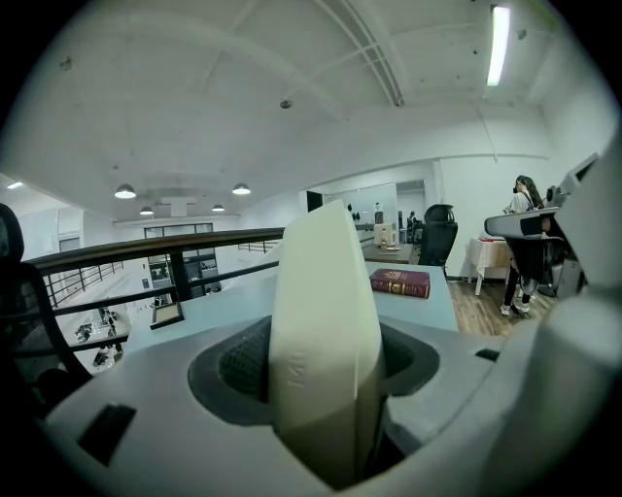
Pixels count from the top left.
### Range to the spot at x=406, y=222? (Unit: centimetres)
~428.7 cm

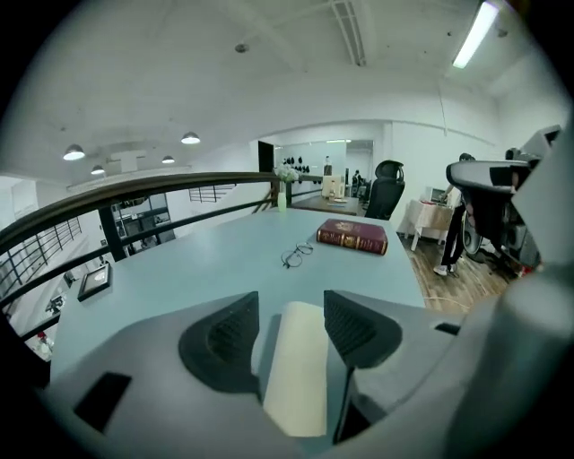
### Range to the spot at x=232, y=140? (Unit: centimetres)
~319.3 cm

